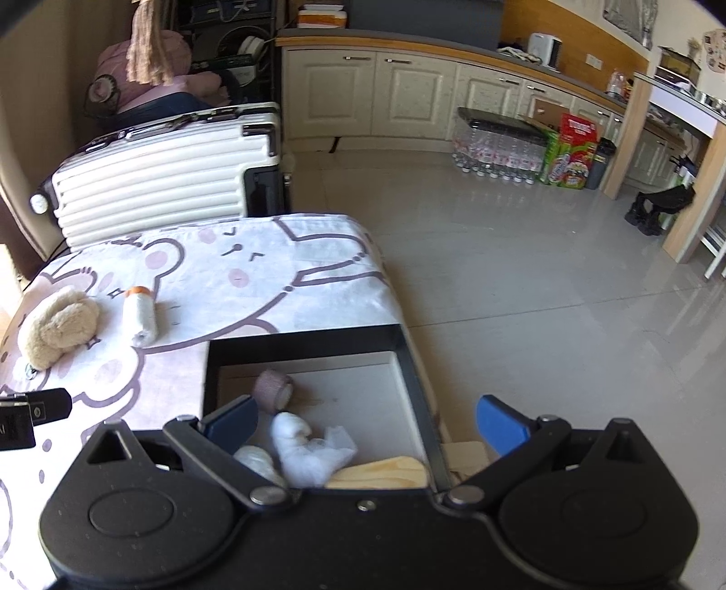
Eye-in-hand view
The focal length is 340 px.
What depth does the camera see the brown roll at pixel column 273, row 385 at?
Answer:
around 310 mm
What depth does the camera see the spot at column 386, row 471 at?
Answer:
around 277 mm
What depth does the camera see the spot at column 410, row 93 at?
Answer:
around 1173 mm
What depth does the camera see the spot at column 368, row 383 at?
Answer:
around 368 mm
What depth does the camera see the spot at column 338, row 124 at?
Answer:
around 1226 mm
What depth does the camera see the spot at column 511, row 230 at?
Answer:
around 982 mm
